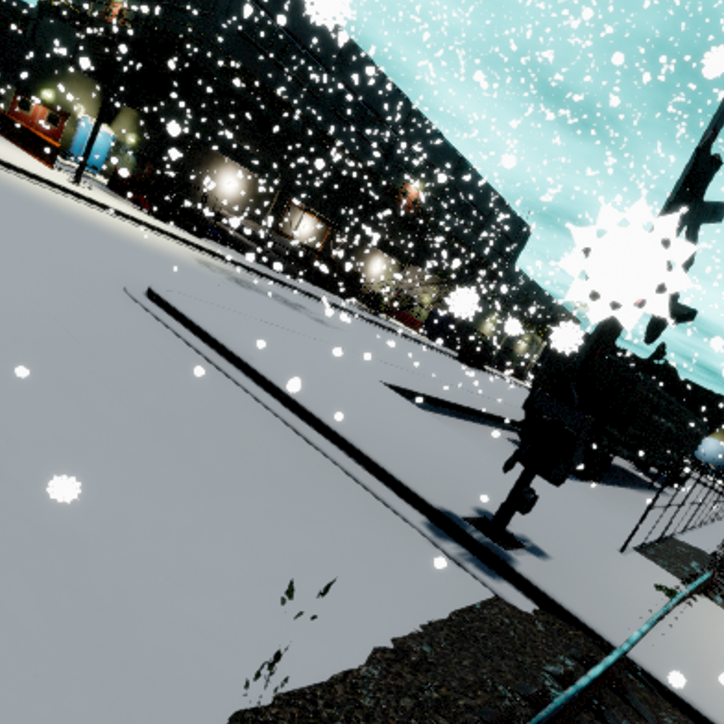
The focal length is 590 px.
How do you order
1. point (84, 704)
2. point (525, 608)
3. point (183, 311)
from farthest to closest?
point (183, 311), point (525, 608), point (84, 704)

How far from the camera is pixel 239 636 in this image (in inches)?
147

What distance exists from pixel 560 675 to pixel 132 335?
755cm

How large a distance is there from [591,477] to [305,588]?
17689 mm

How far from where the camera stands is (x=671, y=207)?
6.06m

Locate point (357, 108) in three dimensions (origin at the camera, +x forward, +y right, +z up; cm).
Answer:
(4359, -14, 1749)

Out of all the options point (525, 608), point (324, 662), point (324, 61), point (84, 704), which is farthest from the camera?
point (324, 61)

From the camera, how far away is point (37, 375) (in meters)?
6.25

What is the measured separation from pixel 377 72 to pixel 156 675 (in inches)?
1799

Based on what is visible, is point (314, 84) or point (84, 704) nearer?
point (84, 704)

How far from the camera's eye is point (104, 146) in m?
39.5

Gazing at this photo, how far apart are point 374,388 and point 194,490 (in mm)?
8364

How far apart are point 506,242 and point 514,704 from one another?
63527mm

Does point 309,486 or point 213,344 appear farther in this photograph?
point 213,344

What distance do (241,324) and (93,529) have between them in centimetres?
925

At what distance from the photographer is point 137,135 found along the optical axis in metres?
38.5

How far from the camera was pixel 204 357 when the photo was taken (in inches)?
396

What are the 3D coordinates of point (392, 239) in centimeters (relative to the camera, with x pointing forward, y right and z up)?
(5162, 278, 1017)

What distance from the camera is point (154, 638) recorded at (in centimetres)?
340

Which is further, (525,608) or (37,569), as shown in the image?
(525,608)

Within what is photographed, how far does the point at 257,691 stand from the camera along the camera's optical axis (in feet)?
11.0

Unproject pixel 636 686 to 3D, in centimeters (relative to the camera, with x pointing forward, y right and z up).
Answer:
(537, 271, -320)

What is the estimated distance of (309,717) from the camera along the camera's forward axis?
3271 millimetres
